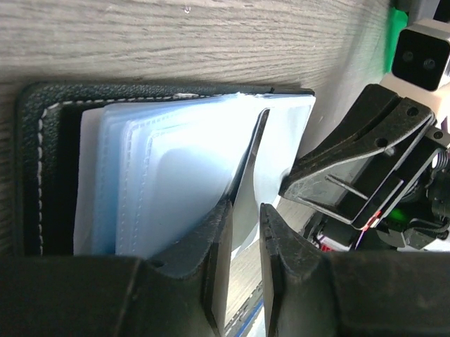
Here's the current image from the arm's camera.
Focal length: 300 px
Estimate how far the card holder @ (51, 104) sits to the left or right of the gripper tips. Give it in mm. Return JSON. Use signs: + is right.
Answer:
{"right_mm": -36}
